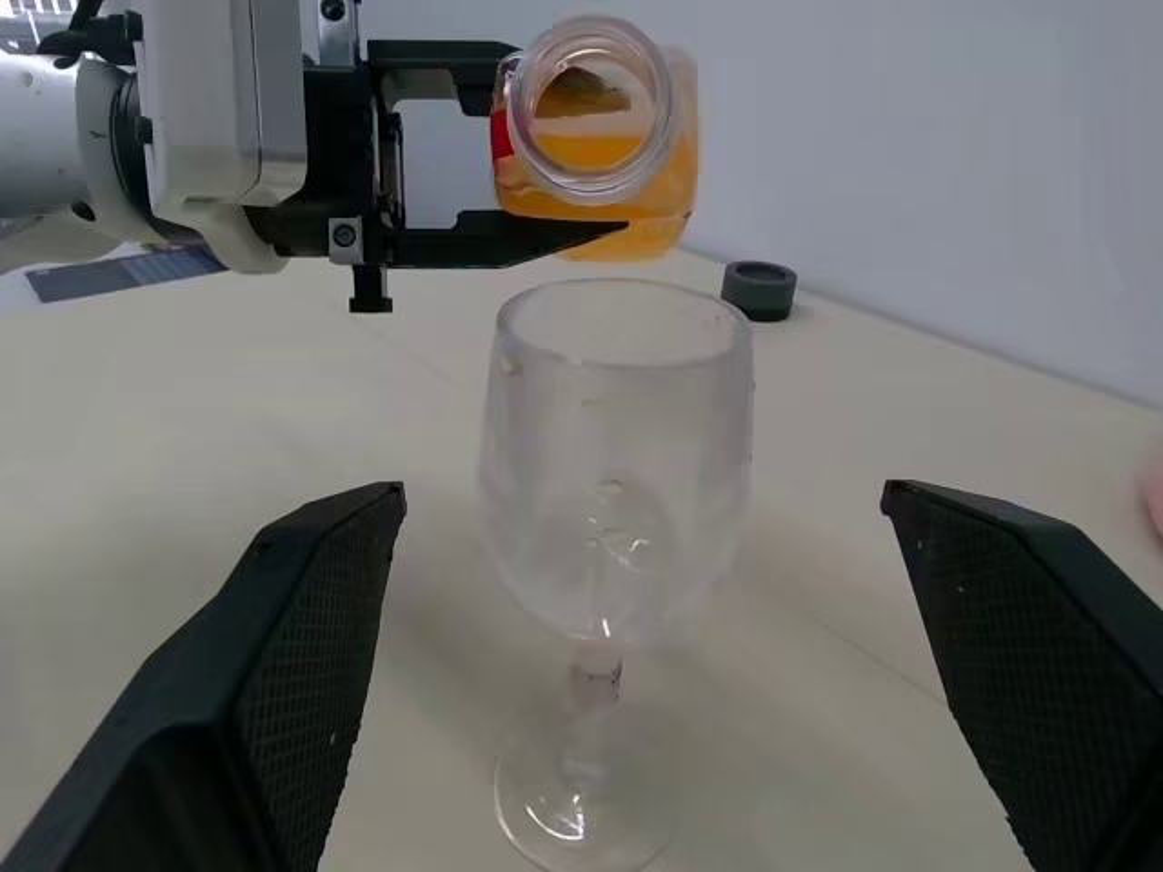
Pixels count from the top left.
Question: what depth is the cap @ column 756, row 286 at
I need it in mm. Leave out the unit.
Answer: 608

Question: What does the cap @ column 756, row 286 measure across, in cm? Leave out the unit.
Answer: 6.0

